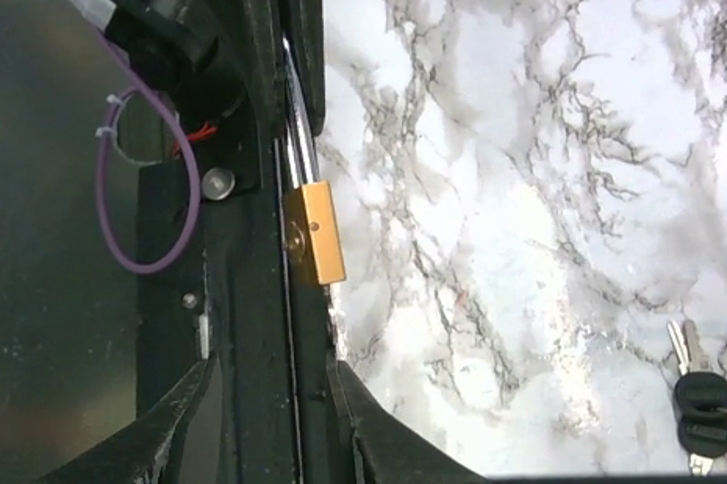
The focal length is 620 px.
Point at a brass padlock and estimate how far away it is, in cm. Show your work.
Location: (313, 244)
Endpoints: (303, 185), (320, 284)
Span in the image = sqrt((320 - 303)^2 + (284 - 185)^2) = 100 px
True span ≈ 2.5 cm
Depth = focal length * true span / span in the image = 620 * 2.5 / 100 = 15.5 cm
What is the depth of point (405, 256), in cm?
44.6
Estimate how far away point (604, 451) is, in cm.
36.8
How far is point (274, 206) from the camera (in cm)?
49.5
